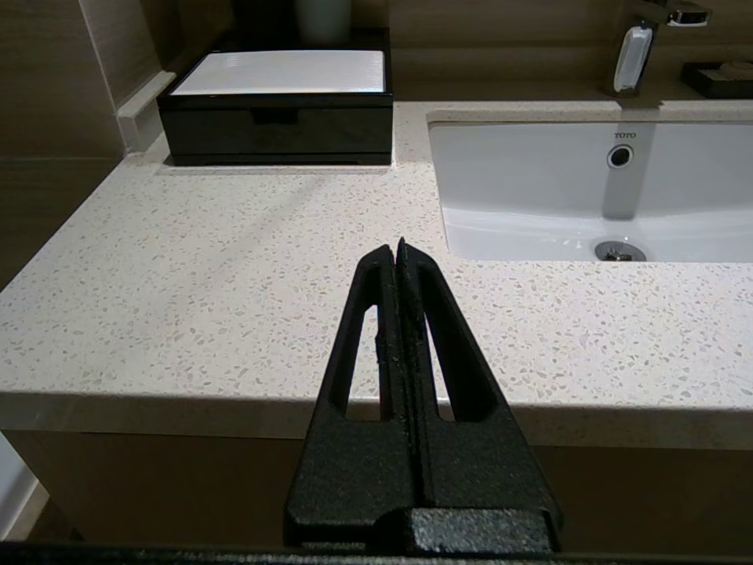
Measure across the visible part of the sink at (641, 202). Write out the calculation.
Physical size ≈ 15.2 cm
Opposite edges: (641, 122), (641, 249)
Apparent size = 249 − 122 = 127 px
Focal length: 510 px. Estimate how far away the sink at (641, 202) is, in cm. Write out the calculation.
Depth = focal length × physical size ÷ apparent size = 510 × 15.2 ÷ 127 = 61.0 cm
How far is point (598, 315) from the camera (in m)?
0.33
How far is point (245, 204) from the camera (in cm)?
44.8
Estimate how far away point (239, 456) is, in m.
0.34
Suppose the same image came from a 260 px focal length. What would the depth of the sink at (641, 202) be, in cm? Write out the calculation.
Depth = focal length × physical size ÷ apparent size = 260 × 15.2 ÷ 127 = 31.1 cm
